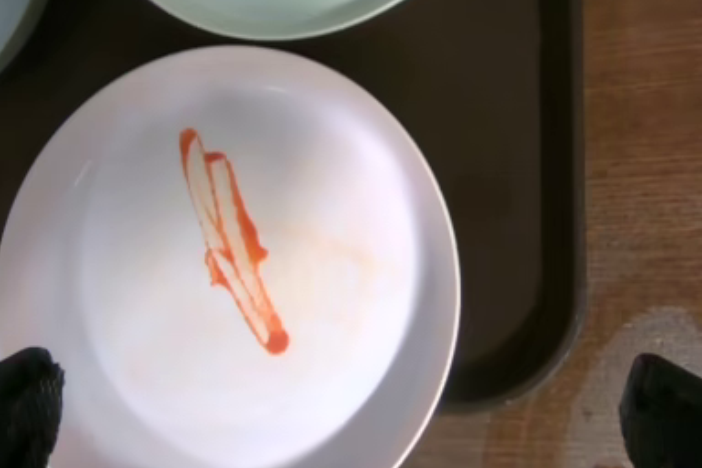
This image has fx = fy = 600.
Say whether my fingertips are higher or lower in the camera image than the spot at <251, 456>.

In the camera image, the fingertips appear higher than the spot at <251, 456>.

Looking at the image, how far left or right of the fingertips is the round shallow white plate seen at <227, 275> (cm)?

Approximately 5 centimeters to the left.

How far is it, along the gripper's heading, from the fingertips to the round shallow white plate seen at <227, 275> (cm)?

Approx. 13 centimeters.

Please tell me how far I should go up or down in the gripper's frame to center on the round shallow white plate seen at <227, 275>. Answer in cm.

Move the gripper 7 centimeters down.

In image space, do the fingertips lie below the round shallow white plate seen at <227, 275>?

Yes.

